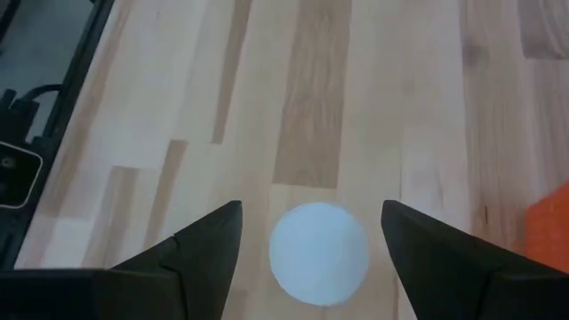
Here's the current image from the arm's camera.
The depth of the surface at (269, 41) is 0.25 metres.
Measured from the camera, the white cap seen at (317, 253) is 0.13 metres away.
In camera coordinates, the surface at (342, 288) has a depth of 0.12 metres.
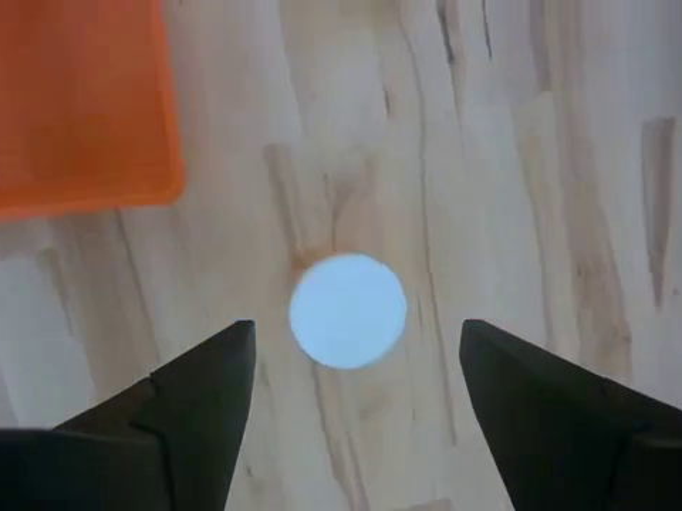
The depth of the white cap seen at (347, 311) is 0.18 metres.
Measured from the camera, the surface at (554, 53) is 0.24 metres away.
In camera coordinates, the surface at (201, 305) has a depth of 0.23 metres.
